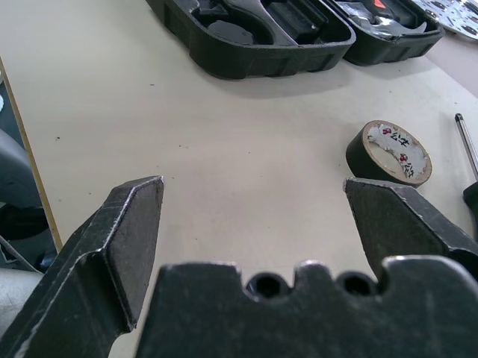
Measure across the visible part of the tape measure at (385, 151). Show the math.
True span ≈ 5.8 cm
Opposite edges: (348, 145), (429, 159)
Span in the image = √((429 − 348)² + (159 − 145)²) = 82 px
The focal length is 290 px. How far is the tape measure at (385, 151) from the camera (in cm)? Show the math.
Depth = focal length × true span / span in the image = 290 × 5.8 / 82 = 20.5 cm
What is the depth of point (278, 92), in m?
0.222
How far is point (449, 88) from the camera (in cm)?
32.8
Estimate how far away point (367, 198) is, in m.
0.089
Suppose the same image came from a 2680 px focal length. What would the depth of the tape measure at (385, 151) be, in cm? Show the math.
Depth = focal length × true span / span in the image = 2680 × 5.8 / 82 = 189.6 cm
